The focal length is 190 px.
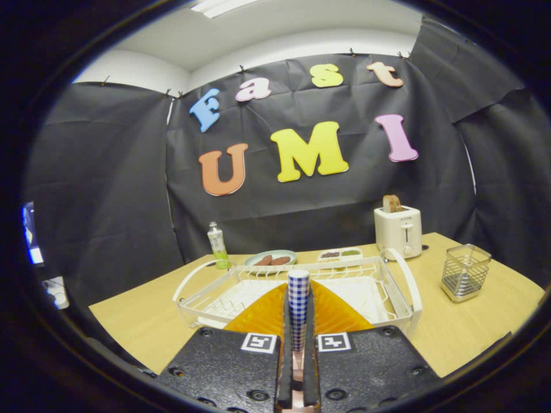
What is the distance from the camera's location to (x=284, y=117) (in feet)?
2.875

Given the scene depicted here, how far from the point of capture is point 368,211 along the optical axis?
2.594 ft

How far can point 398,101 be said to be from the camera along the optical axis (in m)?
0.699

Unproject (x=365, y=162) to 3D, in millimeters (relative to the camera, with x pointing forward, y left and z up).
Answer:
(791, -424, 251)

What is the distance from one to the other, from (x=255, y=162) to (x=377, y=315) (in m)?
0.883

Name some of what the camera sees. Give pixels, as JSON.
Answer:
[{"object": "dish rack", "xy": [397, 287]}]

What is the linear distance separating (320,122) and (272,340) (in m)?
0.983

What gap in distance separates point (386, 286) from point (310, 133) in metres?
0.825

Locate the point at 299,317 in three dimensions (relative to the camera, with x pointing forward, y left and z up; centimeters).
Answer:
(9.9, -1.3, -8.3)

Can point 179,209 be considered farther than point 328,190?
Yes

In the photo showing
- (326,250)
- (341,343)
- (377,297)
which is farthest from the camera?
(326,250)

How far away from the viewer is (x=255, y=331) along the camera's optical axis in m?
0.075

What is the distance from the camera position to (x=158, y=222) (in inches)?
36.60

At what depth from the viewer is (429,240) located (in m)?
0.520

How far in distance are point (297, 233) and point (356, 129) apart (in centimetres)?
67.6

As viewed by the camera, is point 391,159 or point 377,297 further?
point 391,159

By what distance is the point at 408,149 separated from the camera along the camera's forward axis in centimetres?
72.2

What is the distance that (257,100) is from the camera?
0.906m
